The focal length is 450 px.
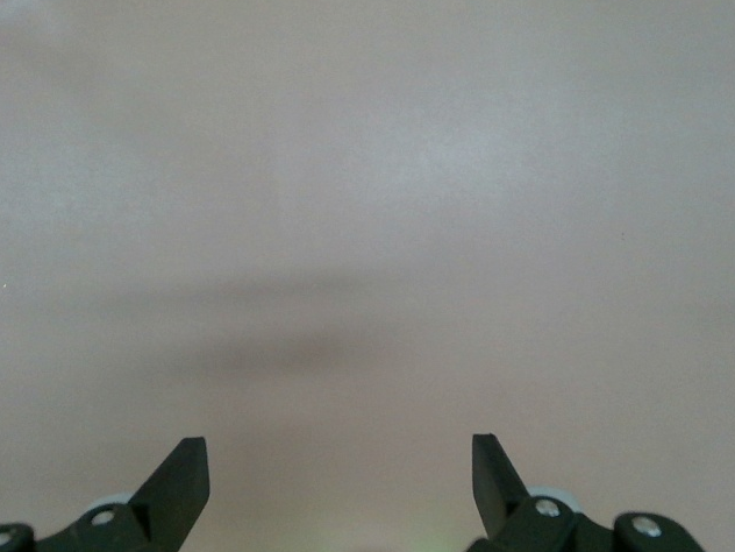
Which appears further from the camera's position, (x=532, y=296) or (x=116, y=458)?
(x=116, y=458)

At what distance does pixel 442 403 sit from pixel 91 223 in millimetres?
562

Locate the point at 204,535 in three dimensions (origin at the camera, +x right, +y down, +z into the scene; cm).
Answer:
(-25.4, 40.2, 69.2)

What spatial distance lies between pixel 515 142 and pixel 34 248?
2.261 ft

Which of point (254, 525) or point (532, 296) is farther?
point (254, 525)

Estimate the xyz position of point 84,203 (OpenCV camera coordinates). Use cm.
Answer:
(-39.7, -10.2, 62.8)

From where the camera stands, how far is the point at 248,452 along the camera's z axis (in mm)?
669

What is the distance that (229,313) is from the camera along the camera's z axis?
643mm

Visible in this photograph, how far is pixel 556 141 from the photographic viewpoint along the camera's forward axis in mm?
597

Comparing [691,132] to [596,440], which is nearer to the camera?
[691,132]

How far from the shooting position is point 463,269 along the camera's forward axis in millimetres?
625

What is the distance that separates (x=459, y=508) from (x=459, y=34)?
671 millimetres

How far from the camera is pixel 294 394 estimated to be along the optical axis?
65.6 centimetres

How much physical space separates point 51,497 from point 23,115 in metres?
0.562

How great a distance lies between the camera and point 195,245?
2.072 ft

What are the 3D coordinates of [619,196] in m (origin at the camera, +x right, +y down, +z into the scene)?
(0.342, -0.108, 0.605)

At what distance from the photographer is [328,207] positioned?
619 millimetres

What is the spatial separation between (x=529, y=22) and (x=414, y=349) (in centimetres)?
46.0

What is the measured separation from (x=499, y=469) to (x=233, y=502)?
2.213 ft

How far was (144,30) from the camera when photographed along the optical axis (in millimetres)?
593

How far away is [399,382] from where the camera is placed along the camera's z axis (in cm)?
65.0
